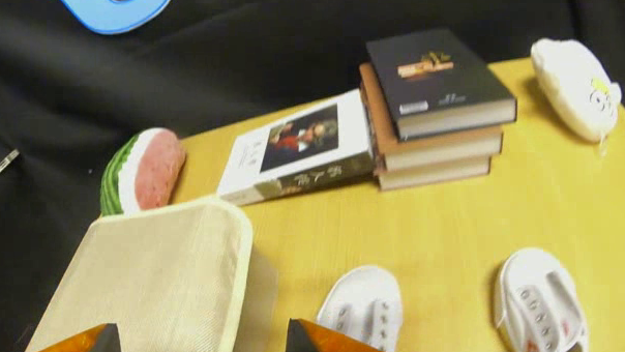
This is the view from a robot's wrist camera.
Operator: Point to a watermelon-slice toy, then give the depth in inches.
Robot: <144, 172>, 22 in
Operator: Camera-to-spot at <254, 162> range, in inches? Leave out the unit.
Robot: 23
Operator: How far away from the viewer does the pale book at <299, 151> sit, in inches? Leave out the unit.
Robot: 21
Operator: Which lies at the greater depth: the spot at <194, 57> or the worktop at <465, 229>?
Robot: spot at <194, 57>
